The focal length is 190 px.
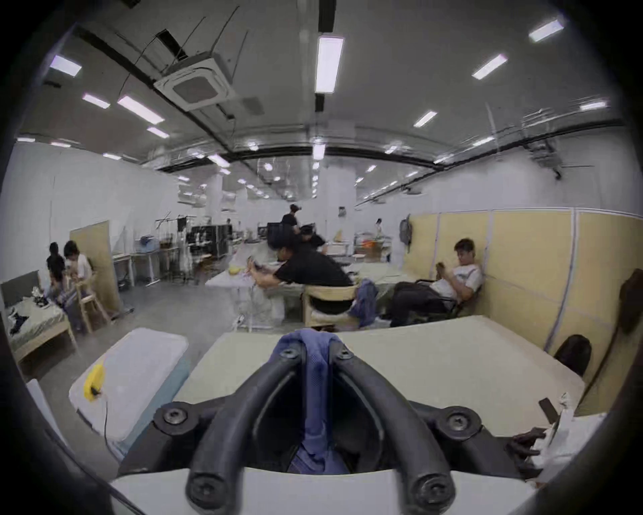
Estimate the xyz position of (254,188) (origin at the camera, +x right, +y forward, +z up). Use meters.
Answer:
(-2.796, 7.254, 2.886)

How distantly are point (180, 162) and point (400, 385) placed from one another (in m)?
8.464

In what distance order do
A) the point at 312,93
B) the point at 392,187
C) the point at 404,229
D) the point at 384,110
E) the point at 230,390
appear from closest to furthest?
the point at 230,390, the point at 404,229, the point at 312,93, the point at 384,110, the point at 392,187

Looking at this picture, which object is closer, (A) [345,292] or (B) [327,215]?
(A) [345,292]

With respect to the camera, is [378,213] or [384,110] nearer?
[384,110]

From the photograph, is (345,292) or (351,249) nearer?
(345,292)

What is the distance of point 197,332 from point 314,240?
7.717 ft

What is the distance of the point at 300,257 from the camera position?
1419 millimetres

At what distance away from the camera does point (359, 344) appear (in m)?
1.000

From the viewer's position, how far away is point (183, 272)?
394.8cm

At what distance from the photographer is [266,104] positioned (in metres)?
4.689

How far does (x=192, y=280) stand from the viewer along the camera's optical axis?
140.96 inches

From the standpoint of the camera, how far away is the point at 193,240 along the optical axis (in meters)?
5.253

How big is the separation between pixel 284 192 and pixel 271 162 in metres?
1.439

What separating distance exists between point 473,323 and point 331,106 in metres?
6.953

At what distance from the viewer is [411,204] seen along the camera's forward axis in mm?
3403

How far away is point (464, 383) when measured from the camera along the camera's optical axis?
0.583 m

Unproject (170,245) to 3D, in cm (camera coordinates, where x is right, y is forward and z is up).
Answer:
(-396.3, 398.7, 35.0)

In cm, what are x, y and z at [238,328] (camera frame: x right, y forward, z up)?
(-96.7, 197.8, -81.3)

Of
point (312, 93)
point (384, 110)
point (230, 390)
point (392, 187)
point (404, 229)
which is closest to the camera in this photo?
point (230, 390)

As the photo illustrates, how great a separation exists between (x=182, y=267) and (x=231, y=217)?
3.804 metres

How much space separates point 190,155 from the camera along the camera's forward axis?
536.9cm

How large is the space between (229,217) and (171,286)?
4738mm
